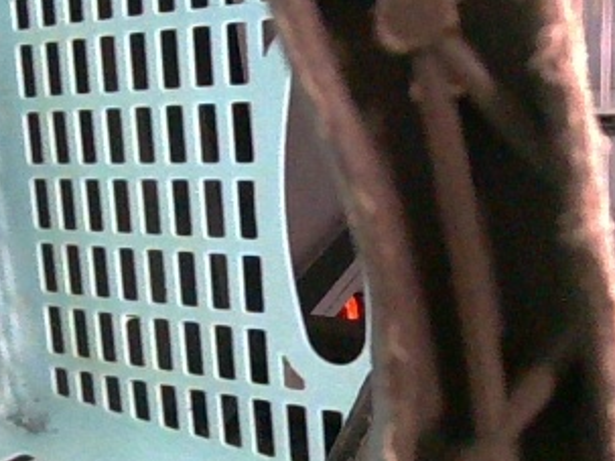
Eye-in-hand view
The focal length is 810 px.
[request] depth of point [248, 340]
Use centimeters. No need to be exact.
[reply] 30 cm or so.
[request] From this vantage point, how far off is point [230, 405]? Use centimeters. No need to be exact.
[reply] The depth is 31 cm.
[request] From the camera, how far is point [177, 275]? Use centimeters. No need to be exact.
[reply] Somewhere near 31 cm.
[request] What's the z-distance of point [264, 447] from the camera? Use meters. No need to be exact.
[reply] I'd say 0.30 m.
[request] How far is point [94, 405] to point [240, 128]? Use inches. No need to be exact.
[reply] Roughly 6 in in a straight line.
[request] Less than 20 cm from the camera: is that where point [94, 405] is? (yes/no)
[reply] no
